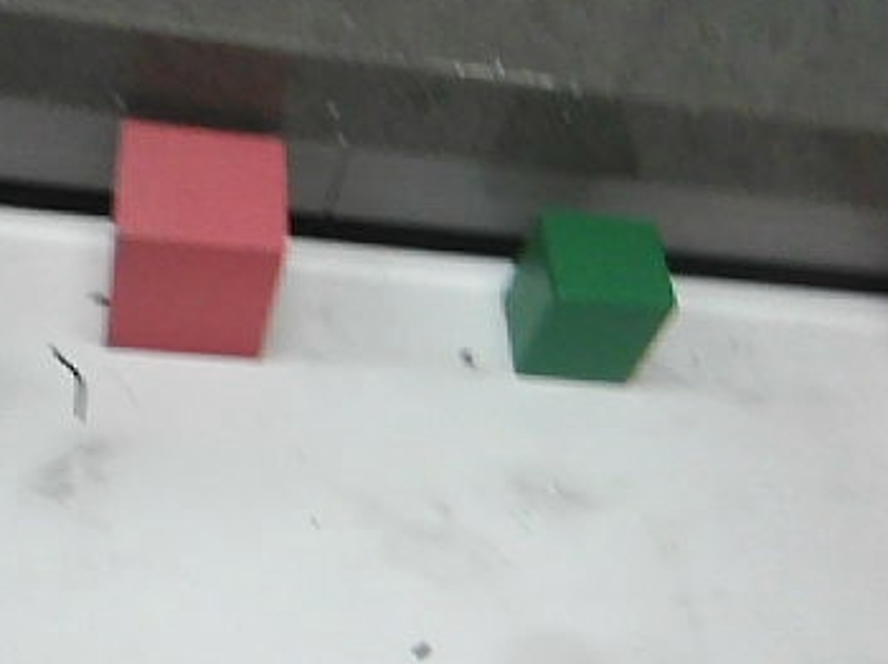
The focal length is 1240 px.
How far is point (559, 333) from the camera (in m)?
0.47
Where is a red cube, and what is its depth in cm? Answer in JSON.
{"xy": [199, 193], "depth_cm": 43.1}
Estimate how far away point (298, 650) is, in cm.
40.1
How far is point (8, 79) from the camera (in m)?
0.44
